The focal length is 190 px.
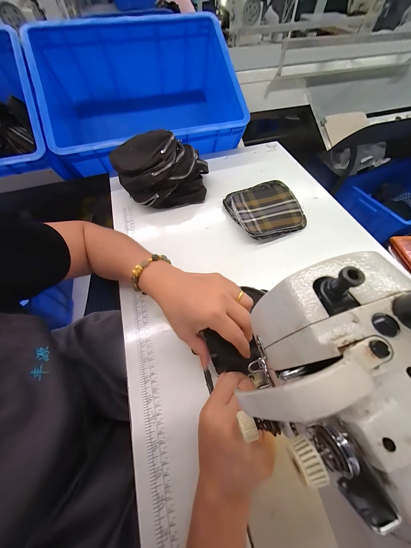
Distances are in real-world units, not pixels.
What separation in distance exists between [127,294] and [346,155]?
1343mm

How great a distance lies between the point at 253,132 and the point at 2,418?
1.809 meters

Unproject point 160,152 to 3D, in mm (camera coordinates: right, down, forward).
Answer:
(-99, -267, 407)

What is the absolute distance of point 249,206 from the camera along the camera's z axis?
0.418 metres

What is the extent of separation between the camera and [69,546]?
11.32 inches

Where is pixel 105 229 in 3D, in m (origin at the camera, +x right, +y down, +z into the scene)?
(-0.176, -0.079, 0.327)

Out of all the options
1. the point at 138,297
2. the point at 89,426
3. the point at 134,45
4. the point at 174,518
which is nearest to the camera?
the point at 174,518

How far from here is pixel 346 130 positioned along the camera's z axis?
790mm

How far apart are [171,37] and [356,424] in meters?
0.885

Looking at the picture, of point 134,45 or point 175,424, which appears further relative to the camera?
point 134,45

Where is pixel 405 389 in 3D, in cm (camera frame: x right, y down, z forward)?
(8.1, 4.6, 7.5)

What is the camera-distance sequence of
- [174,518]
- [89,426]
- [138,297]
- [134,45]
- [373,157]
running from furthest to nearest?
[373,157] → [134,45] → [89,426] → [138,297] → [174,518]

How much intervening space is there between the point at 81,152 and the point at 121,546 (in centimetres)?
77.3

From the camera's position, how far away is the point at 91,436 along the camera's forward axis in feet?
1.212

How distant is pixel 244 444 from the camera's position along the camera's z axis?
16.6cm

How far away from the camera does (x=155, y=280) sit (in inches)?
9.85

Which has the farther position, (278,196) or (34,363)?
(278,196)

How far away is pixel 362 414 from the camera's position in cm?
7.3

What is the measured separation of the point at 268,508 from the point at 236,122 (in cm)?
73.6

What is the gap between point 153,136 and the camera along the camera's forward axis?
1.408 feet

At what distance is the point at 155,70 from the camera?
0.628 metres

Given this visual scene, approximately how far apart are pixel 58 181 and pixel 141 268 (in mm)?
465

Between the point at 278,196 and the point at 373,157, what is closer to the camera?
the point at 278,196
